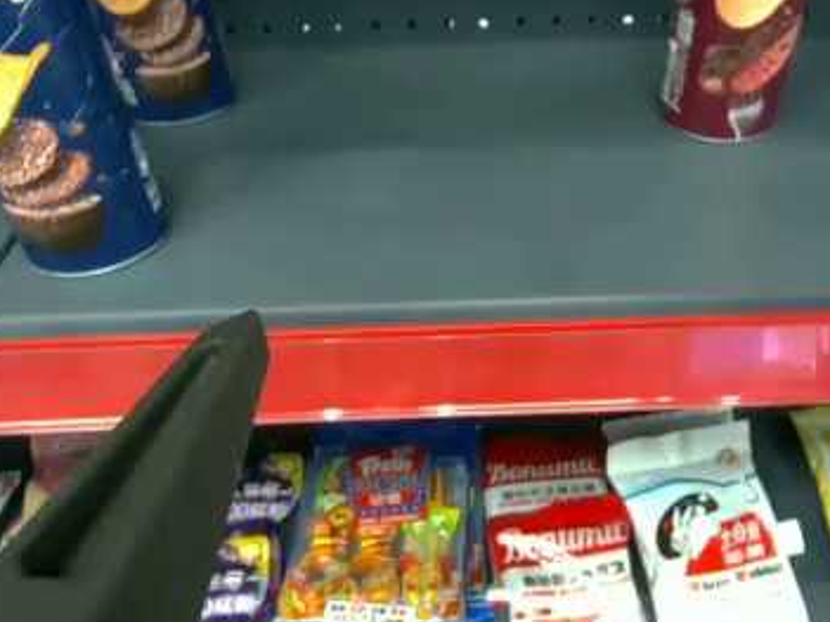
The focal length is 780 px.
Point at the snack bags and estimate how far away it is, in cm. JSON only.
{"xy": [537, 566], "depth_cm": 67.0}
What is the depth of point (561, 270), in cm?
34.7
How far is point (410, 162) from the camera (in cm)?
42.1
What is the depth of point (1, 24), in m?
0.278
